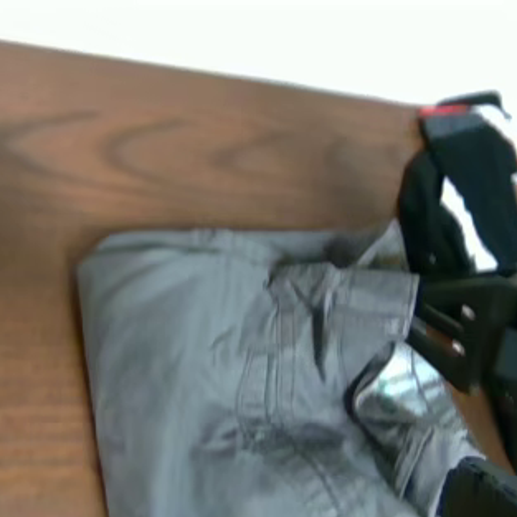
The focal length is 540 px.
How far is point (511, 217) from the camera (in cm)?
59.1
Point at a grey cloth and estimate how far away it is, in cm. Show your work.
Pixel: (281, 435)
Edge pixels: (96, 428), (444, 390)
Size in the image = √((444 - 96)² + (428 - 390)²) = 350 px
Actual size ≈ 24.1 cm
Distance from the camera = focal length · actual size / size in the image = 540 · 24.1 / 350 = 37.2 cm
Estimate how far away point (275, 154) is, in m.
0.518
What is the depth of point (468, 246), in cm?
56.5
